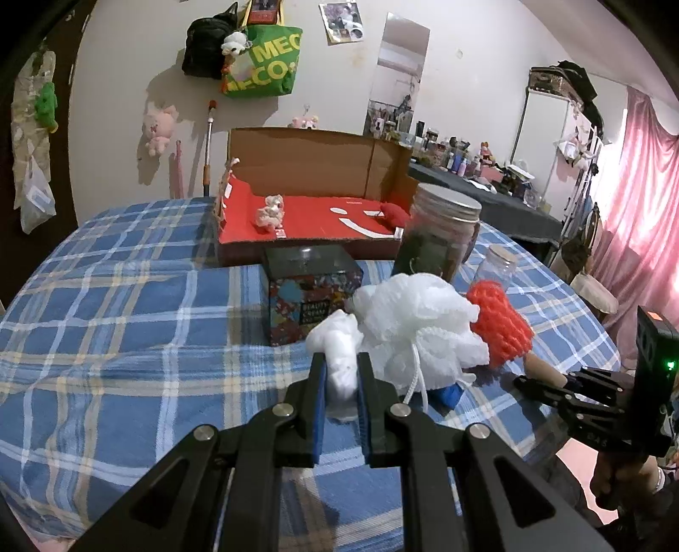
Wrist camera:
Need the closer of the small pale plush seen at (270, 212) and the dark patterned tin seen at (310, 293) to the camera. dark patterned tin
Need the closer of the tall metal-lidded jar seen at (441, 229) and the crumpled white wad seen at (335, 340) to the camera. crumpled white wad
Need the closer of the open cardboard box seen at (297, 161) and pixel (383, 390) to the camera. pixel (383, 390)
